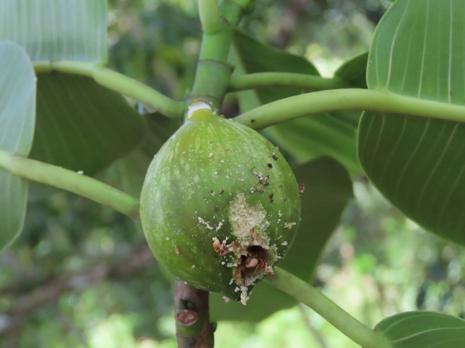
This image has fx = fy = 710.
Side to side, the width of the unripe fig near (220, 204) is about 1.3 inches.
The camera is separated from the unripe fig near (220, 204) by 5.6 inches.
